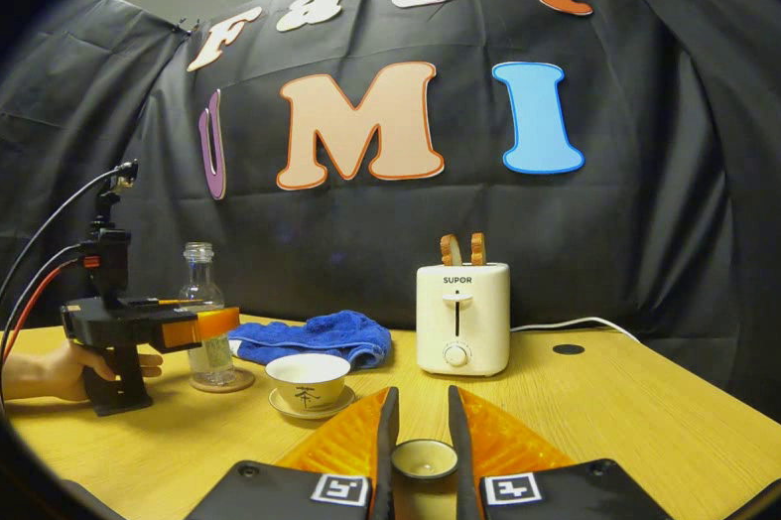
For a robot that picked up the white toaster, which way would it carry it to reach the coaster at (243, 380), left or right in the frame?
left
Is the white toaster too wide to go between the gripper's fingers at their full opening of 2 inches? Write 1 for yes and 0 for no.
1
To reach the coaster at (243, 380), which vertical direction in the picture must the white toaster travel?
down
